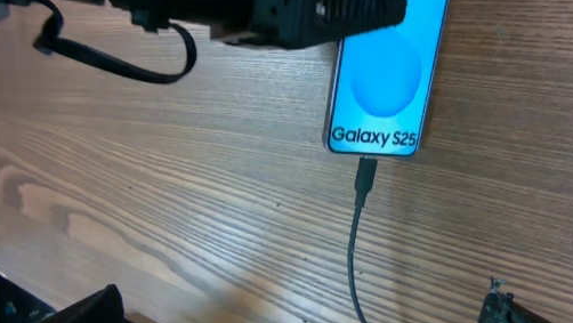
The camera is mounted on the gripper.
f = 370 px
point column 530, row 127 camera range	9 inches
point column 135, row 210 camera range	17 inches
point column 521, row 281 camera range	9 inches
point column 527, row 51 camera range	9 inches
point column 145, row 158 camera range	16 inches
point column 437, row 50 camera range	9 inches
